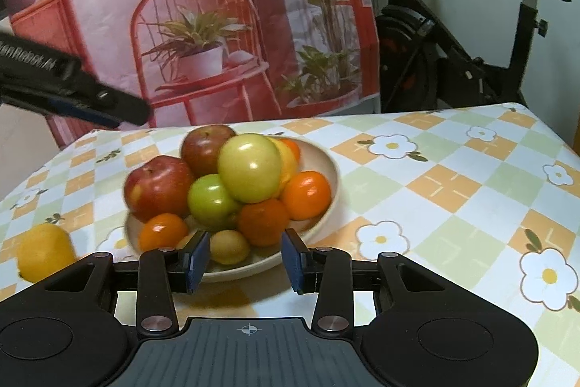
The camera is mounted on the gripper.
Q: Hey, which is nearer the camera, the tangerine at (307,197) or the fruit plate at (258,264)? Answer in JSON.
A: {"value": "fruit plate"}
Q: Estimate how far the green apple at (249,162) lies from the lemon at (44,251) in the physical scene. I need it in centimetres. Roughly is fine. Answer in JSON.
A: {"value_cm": 19}
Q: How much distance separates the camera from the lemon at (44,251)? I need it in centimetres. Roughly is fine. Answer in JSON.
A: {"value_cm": 21}
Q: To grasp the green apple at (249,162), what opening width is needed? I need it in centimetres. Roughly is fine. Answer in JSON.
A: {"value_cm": 4}
